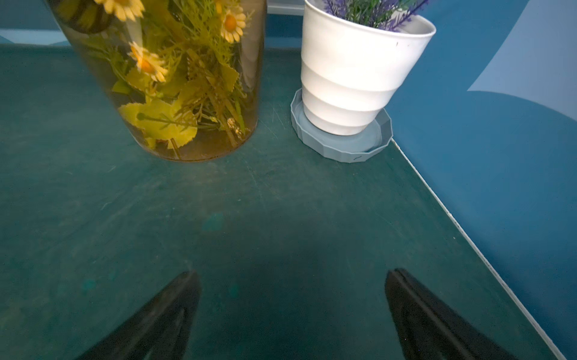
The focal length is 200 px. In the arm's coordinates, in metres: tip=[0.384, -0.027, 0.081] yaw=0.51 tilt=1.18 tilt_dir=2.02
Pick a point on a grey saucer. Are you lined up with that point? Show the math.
Grey saucer: at (353, 148)
Going straight down, the gripper lands at: (279, 318)
Gap right in the image ≈ 0.088 m
Gap up in the image ≈ 0.174 m
Image right, in the arm's axes = (cos(yaw), sin(yaw)) = (cos(0.51), sin(0.51)) = (0.873, 0.488)
Image up, in the arm's axes = (-sin(yaw), cos(yaw)) = (-0.488, 0.873)
Move = gap right * image right + gap up * image up = 0.088 * (0.873, 0.488) + 0.174 * (-0.488, 0.873) = (-0.008, 0.195) m
Target = tip + move = (0.384, -0.027) + (-0.008, 0.195) = (0.376, 0.168) m
Length of the move = sqrt((-0.008)^2 + 0.195^2) = 0.195 m
Lined up (within 0.02 m)? 0.195 >= 0.02, so no
